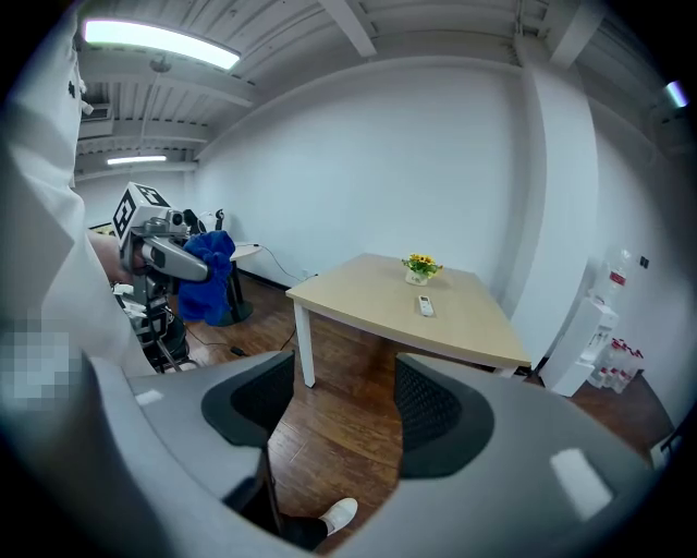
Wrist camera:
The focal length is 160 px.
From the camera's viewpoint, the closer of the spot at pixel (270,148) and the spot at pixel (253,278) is the spot at pixel (270,148).
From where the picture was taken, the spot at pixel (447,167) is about 1.0 m away.
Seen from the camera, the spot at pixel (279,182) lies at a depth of 1.7 m.
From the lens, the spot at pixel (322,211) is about 1.5 m away.
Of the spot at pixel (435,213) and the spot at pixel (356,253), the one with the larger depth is the spot at pixel (356,253).
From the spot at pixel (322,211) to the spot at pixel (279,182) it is 0.7 m.
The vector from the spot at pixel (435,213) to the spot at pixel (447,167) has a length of 0.4 m.
